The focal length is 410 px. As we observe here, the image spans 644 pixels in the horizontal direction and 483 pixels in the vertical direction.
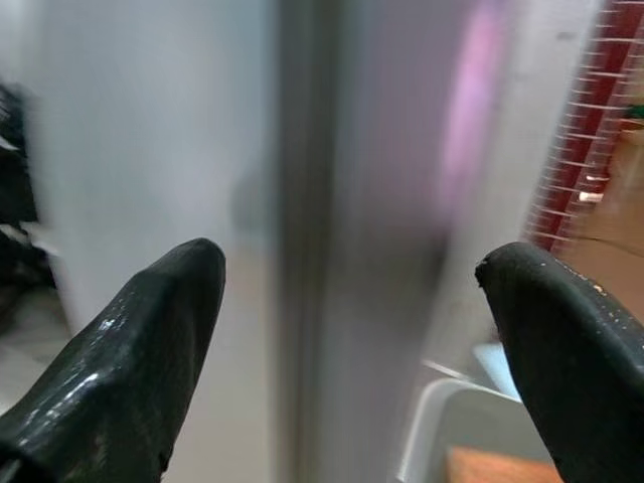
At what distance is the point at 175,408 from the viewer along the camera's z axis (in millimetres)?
73

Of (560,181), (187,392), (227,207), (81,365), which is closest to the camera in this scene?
(81,365)

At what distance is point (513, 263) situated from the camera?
87 mm

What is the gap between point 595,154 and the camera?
71.2 centimetres

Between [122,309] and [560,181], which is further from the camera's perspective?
[560,181]

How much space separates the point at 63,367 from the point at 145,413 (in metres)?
0.01

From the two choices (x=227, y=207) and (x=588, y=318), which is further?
(x=227, y=207)

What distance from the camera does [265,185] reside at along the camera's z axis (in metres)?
0.11

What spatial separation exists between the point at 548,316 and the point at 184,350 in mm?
69

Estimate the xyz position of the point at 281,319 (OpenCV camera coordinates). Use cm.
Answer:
(-1.1, 2.4, 11.7)

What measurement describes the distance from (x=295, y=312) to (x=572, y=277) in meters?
0.07

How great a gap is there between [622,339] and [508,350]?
1.24 inches

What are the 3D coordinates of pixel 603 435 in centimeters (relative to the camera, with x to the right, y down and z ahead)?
(4.5, 3.1, 6.3)

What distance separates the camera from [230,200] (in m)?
0.11

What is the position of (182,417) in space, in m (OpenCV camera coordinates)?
(-0.027, 0.036, 0.079)

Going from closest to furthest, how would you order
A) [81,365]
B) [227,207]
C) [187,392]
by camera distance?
[81,365]
[187,392]
[227,207]

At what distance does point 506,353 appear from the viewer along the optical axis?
0.09 metres

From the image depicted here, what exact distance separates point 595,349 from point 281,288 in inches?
2.96

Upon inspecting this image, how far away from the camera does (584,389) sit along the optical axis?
6.5 centimetres

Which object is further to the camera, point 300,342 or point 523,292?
point 300,342

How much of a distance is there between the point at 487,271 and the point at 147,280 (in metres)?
0.08

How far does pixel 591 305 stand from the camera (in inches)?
2.65

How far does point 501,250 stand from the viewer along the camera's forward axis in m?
0.10
